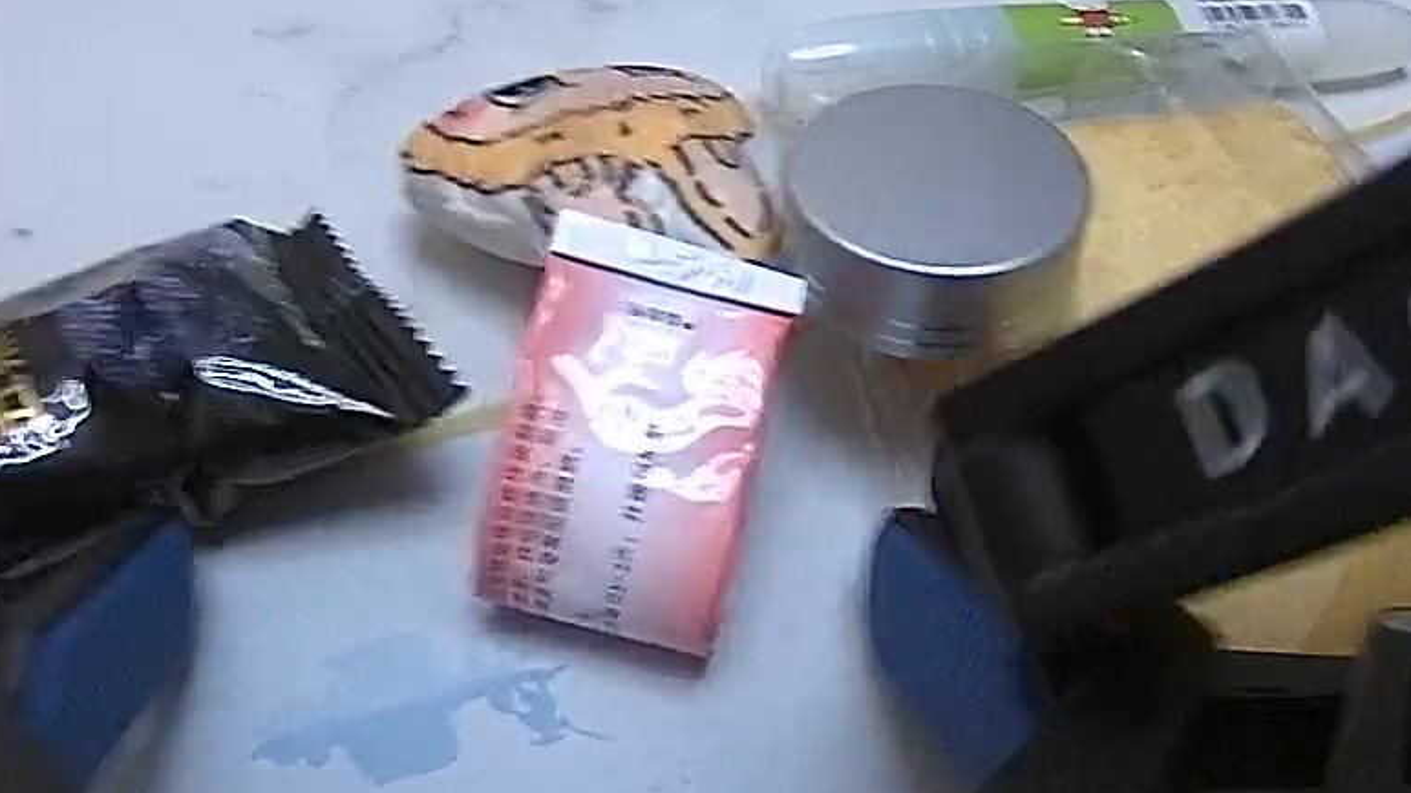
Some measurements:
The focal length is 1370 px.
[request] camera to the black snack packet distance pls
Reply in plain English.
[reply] From where the picture was taken, the black snack packet is about 15.6 cm away.
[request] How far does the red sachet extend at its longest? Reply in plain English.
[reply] The longest measurement of the red sachet is around 4.5 cm.
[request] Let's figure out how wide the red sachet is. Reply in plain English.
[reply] Edge to edge, the red sachet spans 2.8 cm.
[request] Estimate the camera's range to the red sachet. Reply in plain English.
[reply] The photo places the red sachet at a depth of 14.8 cm.
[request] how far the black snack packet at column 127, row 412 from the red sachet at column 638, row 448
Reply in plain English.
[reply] The vector from the black snack packet to the red sachet has a length of 6.0 cm.
